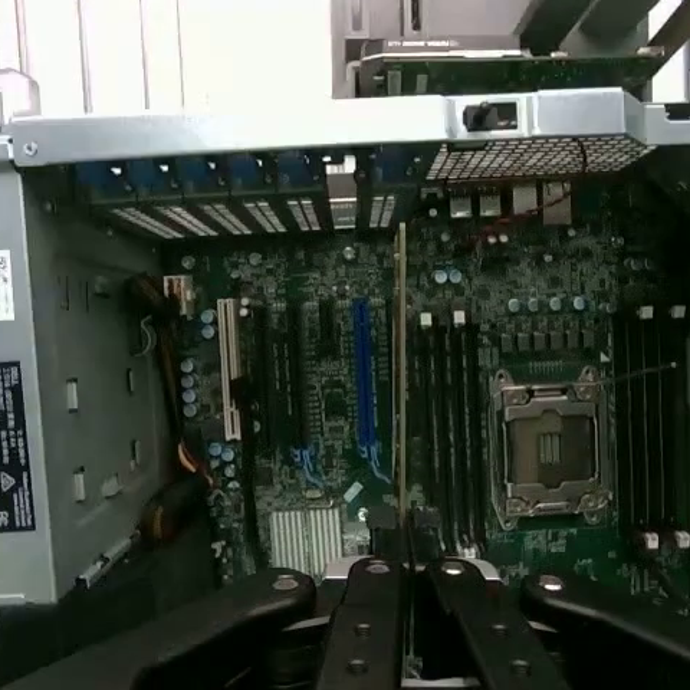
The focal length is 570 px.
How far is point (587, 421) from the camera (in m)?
0.362
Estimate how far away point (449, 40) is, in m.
0.294
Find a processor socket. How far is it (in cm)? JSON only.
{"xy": [548, 434], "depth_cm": 36.2}
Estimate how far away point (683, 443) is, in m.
0.367
